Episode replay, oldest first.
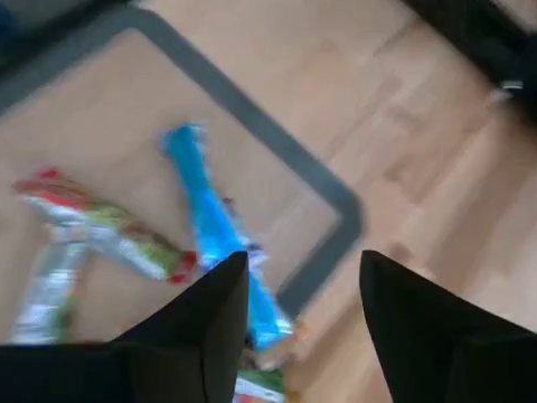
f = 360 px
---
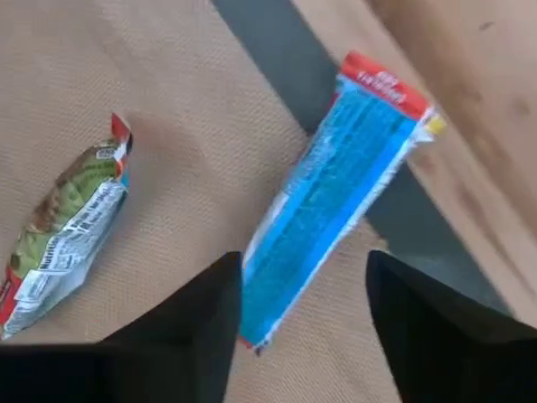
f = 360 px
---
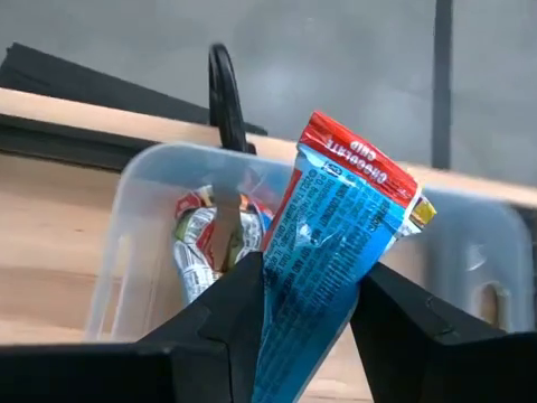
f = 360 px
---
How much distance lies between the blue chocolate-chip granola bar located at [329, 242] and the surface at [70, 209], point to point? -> 19.9 cm.
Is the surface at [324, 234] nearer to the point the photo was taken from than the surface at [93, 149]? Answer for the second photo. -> Yes.
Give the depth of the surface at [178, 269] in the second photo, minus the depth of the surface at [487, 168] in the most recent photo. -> -94.6 cm.
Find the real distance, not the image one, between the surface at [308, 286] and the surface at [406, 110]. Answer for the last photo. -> 117.4 cm.
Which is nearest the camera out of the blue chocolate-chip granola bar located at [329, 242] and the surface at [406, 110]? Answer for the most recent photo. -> The blue chocolate-chip granola bar located at [329, 242].
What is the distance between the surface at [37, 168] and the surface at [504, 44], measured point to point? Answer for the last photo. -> 150.8 cm.
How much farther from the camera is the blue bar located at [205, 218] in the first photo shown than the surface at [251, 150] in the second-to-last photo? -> 9.2 cm.
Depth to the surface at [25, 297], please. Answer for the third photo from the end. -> 24.7 cm.
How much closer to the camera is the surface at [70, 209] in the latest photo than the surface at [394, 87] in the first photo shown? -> 14.1 cm.
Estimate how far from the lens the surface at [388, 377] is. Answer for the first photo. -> 8.5 cm.
